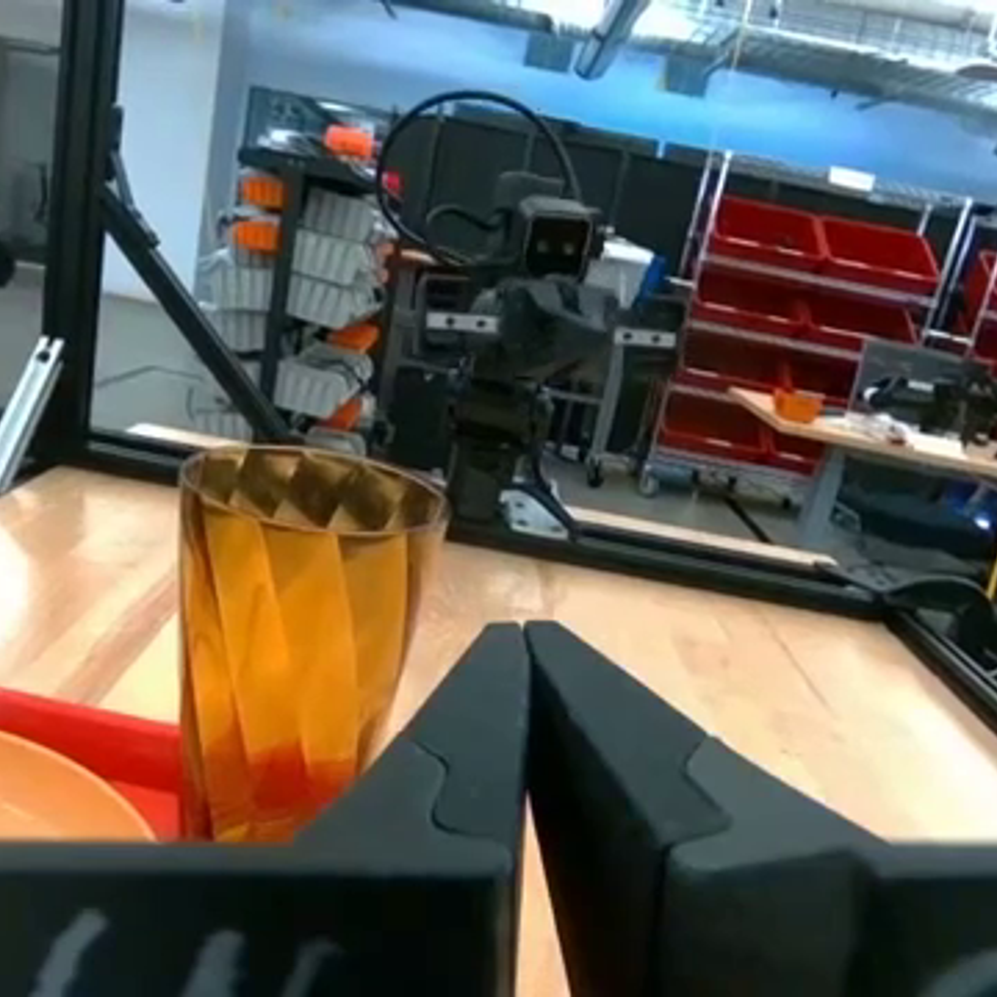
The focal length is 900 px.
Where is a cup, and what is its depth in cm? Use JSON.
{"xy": [275, 635], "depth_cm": 27.1}
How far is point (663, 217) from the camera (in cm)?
418.5
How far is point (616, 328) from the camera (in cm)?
59.2
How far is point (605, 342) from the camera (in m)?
0.51
